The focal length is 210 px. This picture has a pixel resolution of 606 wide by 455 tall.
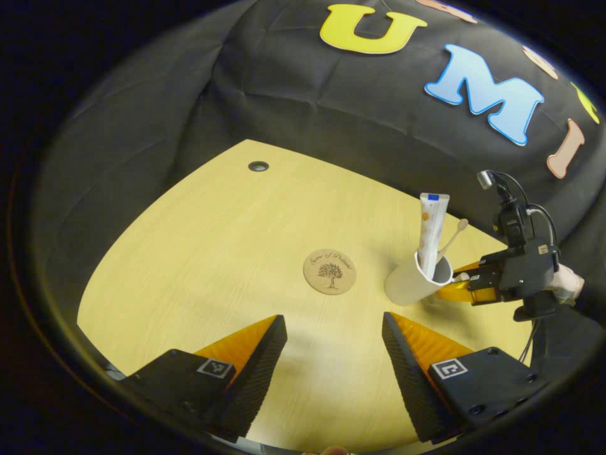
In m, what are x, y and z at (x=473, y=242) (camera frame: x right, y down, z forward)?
(0.467, 0.046, 0.413)

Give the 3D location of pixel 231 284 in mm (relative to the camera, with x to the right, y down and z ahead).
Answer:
(-117, 101, 300)

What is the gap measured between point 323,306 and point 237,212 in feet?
0.883

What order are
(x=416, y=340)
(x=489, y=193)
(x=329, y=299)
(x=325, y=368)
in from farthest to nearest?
(x=489, y=193) > (x=329, y=299) > (x=325, y=368) > (x=416, y=340)

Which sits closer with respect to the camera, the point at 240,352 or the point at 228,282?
the point at 240,352

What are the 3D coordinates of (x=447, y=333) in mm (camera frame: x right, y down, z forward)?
(273, 241, 269)

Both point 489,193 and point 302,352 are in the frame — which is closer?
point 302,352

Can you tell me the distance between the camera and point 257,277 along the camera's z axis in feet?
1.049

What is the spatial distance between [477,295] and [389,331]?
0.231m

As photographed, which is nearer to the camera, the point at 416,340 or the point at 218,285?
the point at 416,340

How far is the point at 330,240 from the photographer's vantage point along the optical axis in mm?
387

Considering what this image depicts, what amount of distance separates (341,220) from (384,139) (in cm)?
36.9

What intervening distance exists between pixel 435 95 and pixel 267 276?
0.693 m

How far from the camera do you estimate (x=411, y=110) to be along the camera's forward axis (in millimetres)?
448

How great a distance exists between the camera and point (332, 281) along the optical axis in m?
0.334

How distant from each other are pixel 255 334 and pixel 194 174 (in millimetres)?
500

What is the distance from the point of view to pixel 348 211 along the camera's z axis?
0.449 meters

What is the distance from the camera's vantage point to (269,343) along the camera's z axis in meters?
0.102

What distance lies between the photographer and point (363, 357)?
0.245 m

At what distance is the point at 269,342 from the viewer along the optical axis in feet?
0.336

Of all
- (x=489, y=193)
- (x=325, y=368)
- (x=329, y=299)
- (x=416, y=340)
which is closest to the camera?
(x=416, y=340)

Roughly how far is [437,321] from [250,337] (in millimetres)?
365

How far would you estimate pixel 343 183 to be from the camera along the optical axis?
0.527 m
